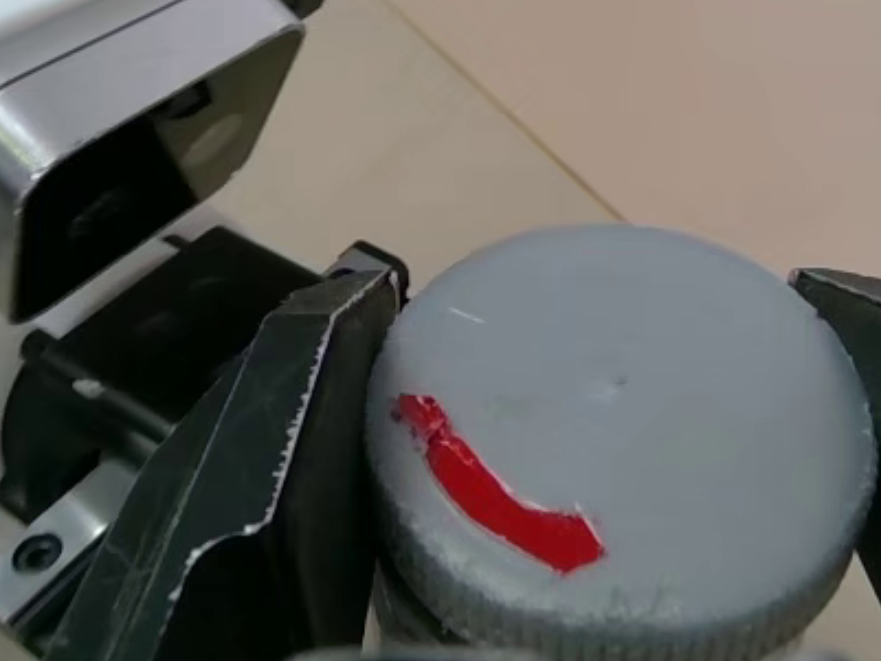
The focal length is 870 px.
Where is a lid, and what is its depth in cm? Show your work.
Pixel: (620, 462)
Edges: (373, 379), (856, 540)
Apparent size = sqrt((856 - 373)^2 + (540 - 379)^2) = 509 px
Real size ≈ 4.5 cm
Distance = focal length * real size / apparent size = 870 * 4.5 / 509 = 7.7 cm
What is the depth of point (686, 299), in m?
0.09
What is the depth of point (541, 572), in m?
0.07
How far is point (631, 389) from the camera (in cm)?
8.0
